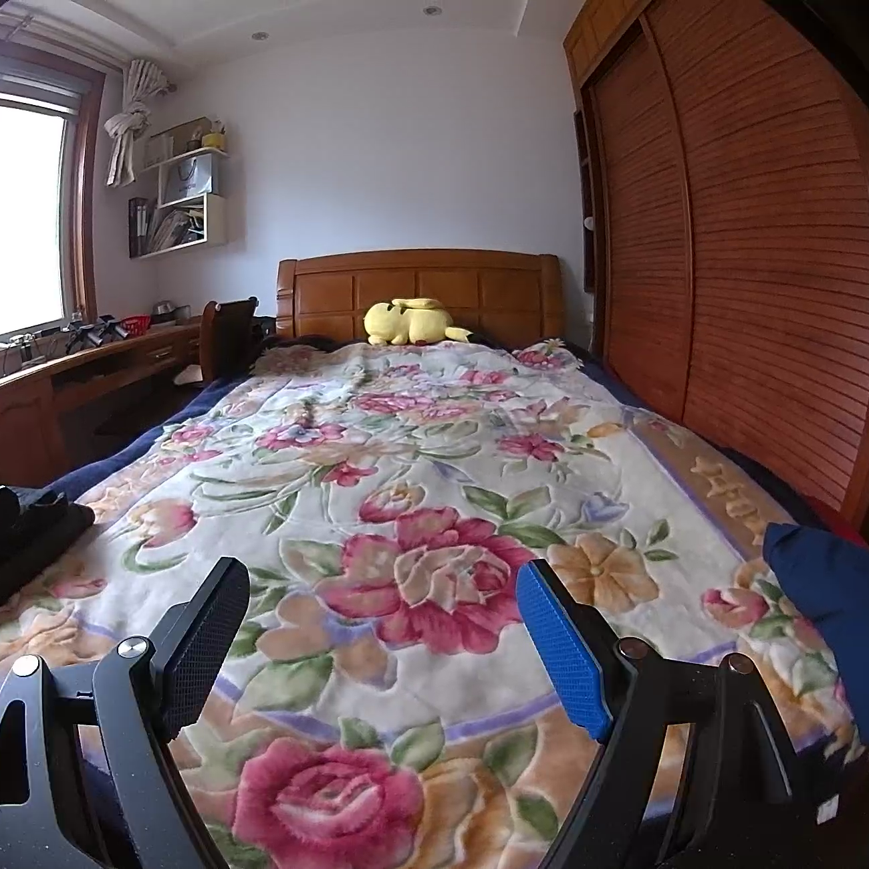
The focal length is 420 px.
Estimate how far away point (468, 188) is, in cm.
168.6
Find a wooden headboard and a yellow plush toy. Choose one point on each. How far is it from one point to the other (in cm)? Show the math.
Wooden headboard: at (506, 297), depth ≈ 176.9 cm
Yellow plush toy: at (402, 321), depth ≈ 162.9 cm
Offset across the image ≈ 52.0 cm
Depth offset = 176.9 - 162.9 = 14.0 cm
Total distance = sqrt(offset across the image^2 + depth offset^2) = sqrt(52.0^2 + 14.0^2) = 53.9 cm
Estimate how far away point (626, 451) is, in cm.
64.0
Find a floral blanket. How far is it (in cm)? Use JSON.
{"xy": [384, 719], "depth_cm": 27.4}
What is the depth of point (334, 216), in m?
1.822
